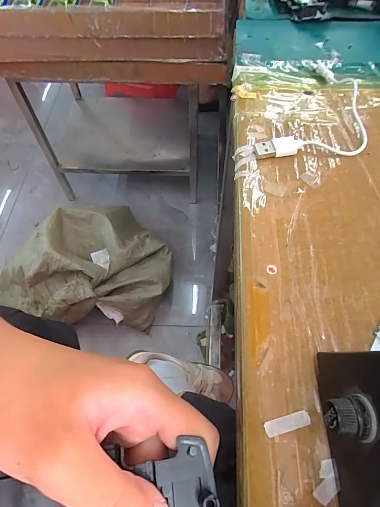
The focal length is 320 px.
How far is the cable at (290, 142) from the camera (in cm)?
22.7
